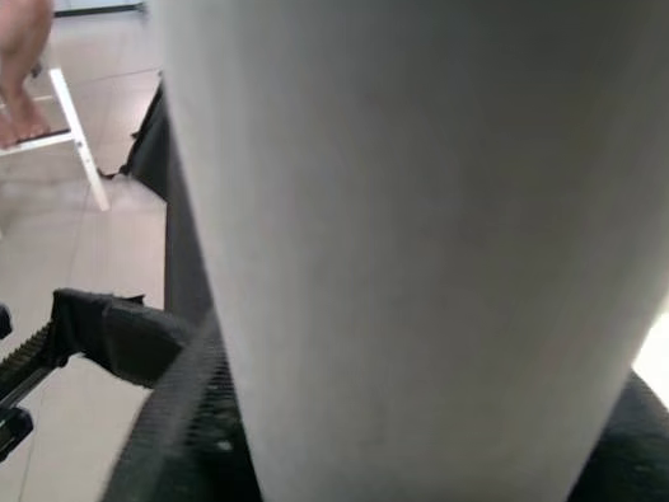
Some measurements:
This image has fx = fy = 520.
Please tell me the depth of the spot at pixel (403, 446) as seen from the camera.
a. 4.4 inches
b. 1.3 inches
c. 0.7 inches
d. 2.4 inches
d. 2.4 inches
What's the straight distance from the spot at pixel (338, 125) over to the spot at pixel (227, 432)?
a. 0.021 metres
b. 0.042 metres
b. 0.042 metres
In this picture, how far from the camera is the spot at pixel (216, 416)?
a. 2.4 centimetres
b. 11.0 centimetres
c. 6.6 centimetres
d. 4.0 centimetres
c. 6.6 centimetres
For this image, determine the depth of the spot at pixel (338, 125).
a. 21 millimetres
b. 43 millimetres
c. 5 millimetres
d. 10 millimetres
b. 43 millimetres
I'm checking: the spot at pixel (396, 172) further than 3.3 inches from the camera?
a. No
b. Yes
a. No
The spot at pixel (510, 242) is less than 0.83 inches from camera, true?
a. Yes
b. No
b. No
